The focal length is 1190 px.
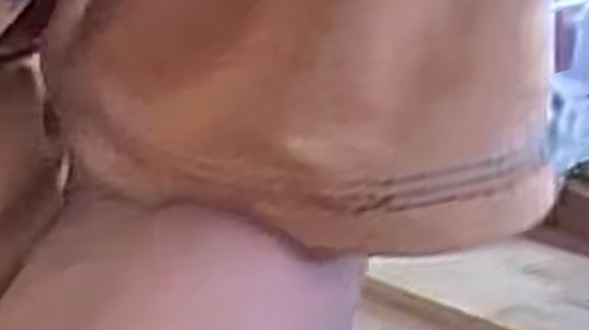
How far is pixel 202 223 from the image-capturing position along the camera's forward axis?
0.261 meters

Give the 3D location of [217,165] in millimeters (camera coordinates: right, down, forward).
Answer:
(-16, 0, 252)

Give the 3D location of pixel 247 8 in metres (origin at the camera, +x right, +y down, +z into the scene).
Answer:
(-0.009, -0.030, 0.235)

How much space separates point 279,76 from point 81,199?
0.080 m

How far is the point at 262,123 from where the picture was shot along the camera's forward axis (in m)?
0.241

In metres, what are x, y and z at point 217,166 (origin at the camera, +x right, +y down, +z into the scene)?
(-0.016, 0.000, 0.252)

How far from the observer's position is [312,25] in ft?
0.759

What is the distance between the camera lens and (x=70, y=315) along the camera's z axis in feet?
0.809

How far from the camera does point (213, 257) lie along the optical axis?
9.99 inches

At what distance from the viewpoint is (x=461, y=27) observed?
0.236 m

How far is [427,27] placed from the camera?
0.771 feet

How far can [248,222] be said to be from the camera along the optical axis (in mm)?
260

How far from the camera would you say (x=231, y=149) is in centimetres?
24.7
